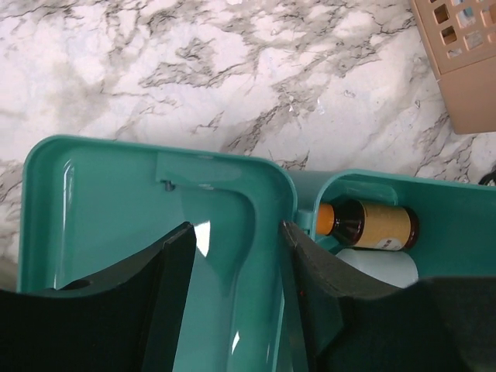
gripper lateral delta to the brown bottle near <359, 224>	right 10 centimetres
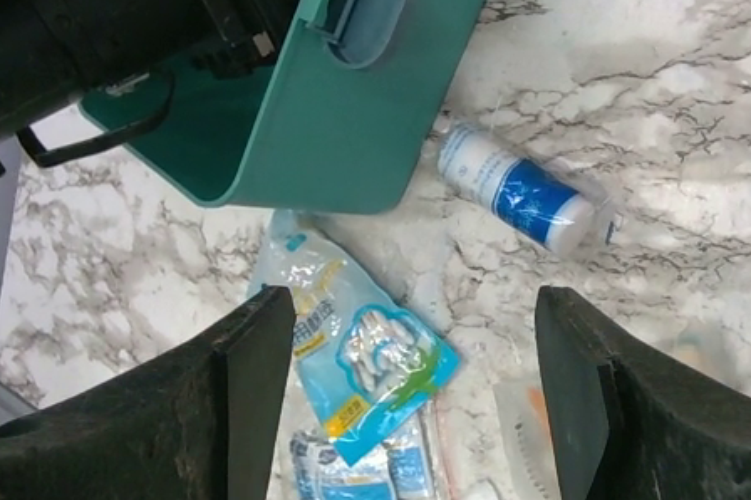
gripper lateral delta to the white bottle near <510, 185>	right 4 centimetres
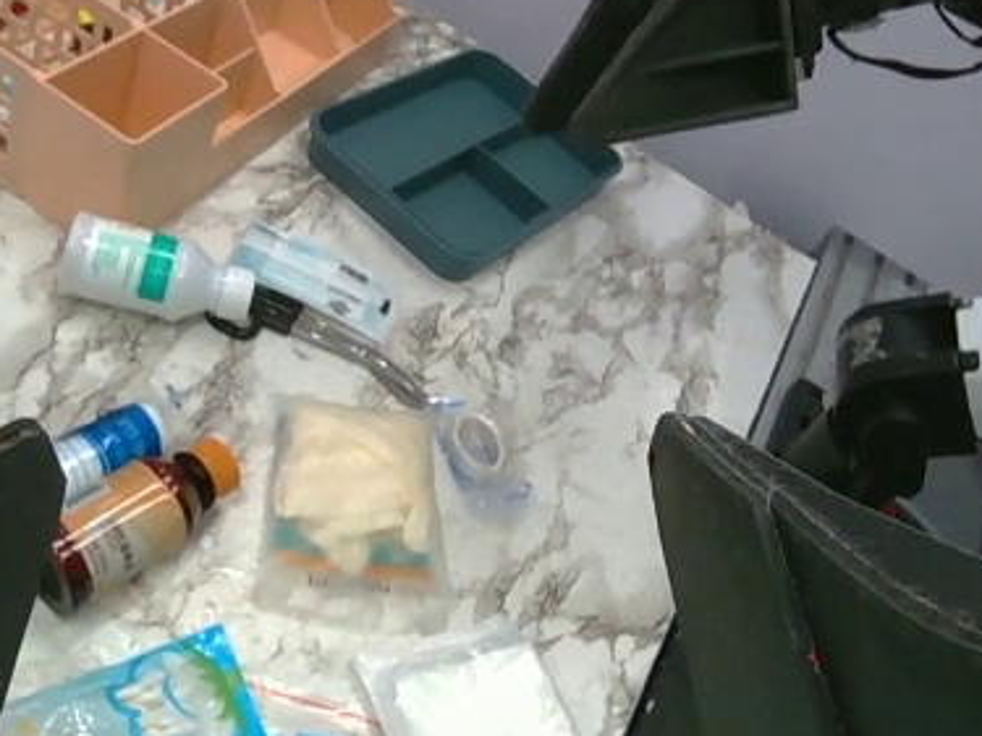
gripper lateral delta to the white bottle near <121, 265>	left 13 centimetres
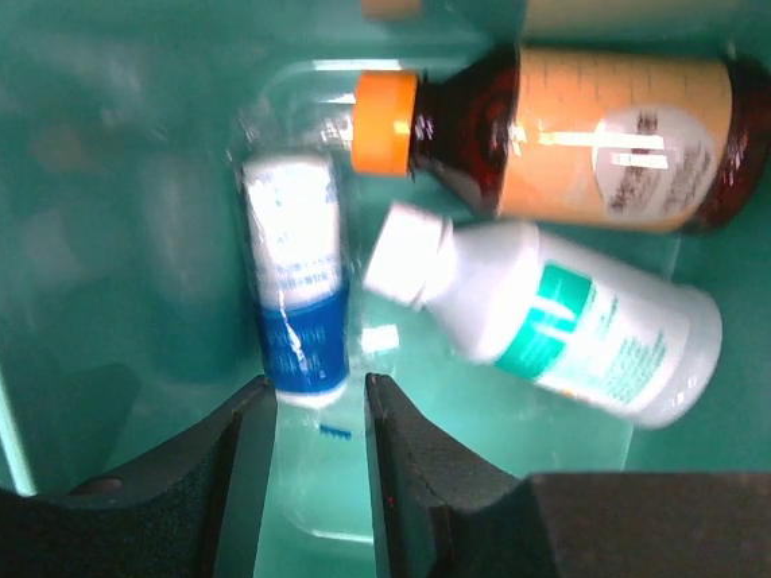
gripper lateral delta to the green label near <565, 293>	right 7 centimetres
